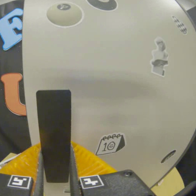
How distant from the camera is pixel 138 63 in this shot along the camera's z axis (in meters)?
0.181

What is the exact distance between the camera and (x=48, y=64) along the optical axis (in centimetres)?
14.6

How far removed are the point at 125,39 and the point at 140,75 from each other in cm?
6.7

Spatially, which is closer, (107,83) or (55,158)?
(55,158)

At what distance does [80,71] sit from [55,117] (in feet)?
0.258

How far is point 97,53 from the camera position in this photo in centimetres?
16.2

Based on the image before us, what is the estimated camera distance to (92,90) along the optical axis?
167 millimetres

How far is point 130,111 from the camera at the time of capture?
0.188 m

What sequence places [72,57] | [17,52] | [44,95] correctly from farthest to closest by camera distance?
[17,52], [72,57], [44,95]

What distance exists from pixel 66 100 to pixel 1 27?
3.370ft

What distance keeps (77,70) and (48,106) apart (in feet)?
0.235

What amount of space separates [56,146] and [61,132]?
2.0 centimetres

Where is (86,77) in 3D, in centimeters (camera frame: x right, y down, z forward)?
(-1.5, -3.1, 16.2)

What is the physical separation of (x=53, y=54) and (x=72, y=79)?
0.046 metres

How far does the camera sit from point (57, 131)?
0.386 ft

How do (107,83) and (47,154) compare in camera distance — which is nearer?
(47,154)

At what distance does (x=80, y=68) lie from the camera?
158 mm

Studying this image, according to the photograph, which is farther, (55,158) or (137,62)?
(137,62)

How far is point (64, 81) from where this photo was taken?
15.4 centimetres

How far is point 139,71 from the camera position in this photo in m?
0.183

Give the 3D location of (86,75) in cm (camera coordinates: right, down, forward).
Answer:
(-1.4, -3.4, 16.2)

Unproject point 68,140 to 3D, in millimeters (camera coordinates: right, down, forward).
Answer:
(-28, 51, 123)

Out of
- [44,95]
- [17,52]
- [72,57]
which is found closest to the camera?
[44,95]
